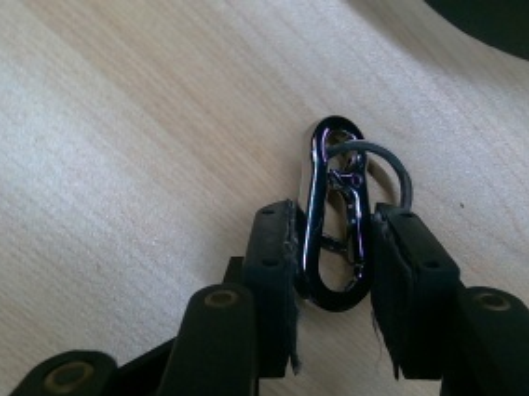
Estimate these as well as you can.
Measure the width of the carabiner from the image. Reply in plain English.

Probably around 1.6 cm.

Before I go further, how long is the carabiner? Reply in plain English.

It's about 4.8 cm long.

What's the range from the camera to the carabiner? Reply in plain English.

Close to 9.1 cm.

